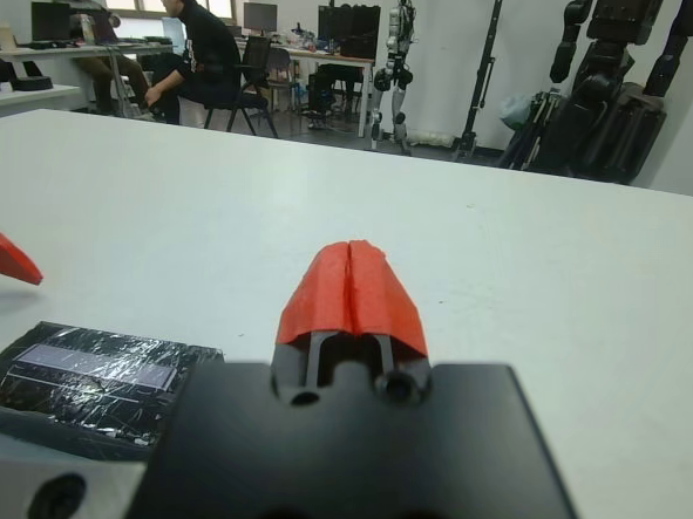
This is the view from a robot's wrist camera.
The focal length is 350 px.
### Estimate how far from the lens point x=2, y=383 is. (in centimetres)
15.5

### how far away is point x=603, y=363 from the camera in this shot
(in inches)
8.9

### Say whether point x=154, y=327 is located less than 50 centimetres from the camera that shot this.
Yes

